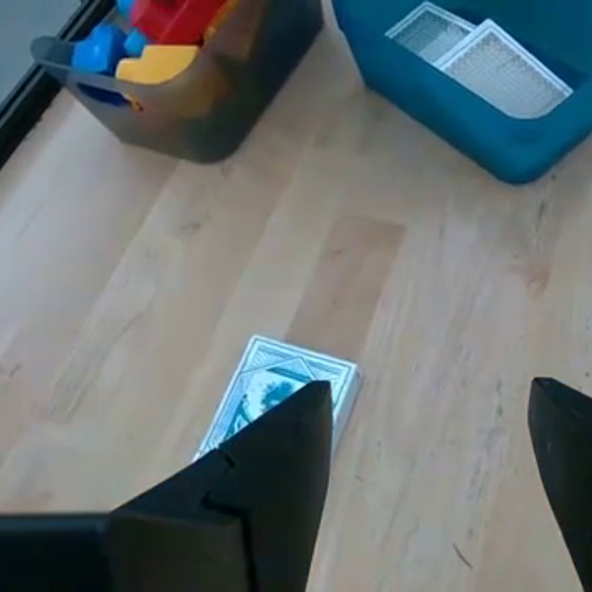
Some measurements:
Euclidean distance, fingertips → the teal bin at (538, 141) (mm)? approximately 235 mm
